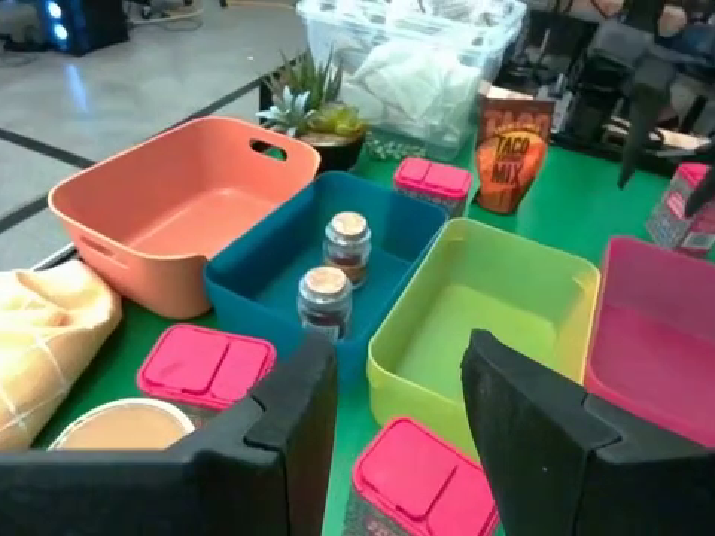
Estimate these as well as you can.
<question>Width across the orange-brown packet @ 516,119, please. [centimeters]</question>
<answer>7.6 cm</answer>
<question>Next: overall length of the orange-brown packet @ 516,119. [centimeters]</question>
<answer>12.5 cm</answer>
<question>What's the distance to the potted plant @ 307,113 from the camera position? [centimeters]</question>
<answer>52.5 cm</answer>
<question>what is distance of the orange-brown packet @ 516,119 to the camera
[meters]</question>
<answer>0.508 m</answer>
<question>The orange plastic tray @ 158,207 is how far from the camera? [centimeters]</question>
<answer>47.8 cm</answer>
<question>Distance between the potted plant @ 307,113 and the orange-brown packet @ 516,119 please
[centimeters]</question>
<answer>22.3 cm</answer>
